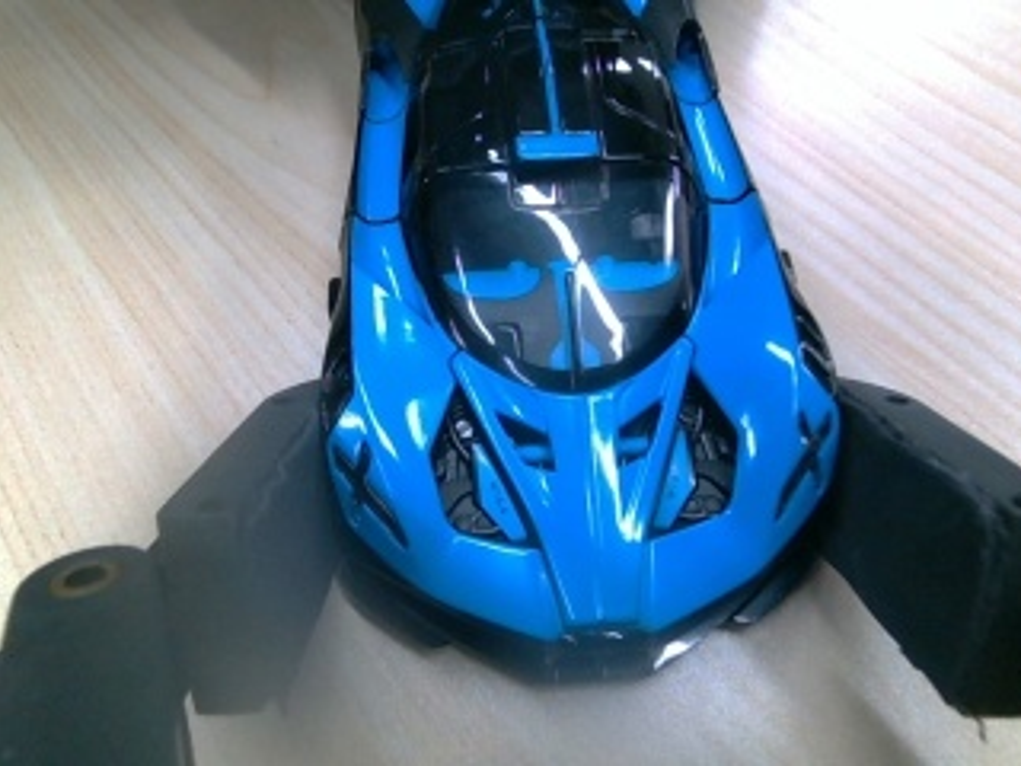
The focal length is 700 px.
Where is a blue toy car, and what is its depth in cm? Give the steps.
Location: (582, 413)
Edge pixels: (330, 339), (821, 339)
Apparent size = 821 - 330 = 491 px
Real size ~ 5.9 cm
Depth = focal length * real size / apparent size = 700 * 5.9 / 491 = 8.4 cm
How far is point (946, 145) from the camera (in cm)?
14.5
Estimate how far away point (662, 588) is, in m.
0.08
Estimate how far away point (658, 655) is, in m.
0.09
